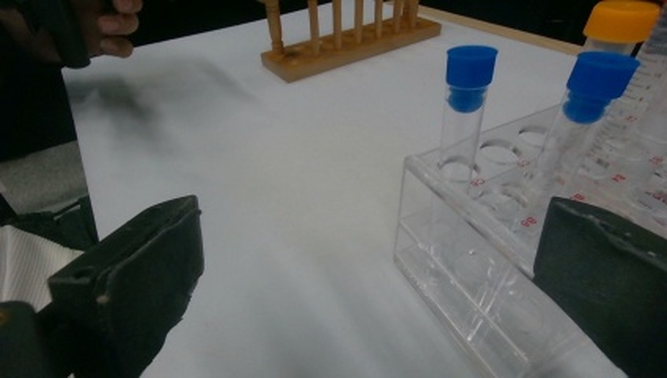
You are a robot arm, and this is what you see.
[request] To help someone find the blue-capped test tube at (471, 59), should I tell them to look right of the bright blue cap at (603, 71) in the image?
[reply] No
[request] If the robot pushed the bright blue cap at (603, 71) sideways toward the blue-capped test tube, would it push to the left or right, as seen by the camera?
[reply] Left
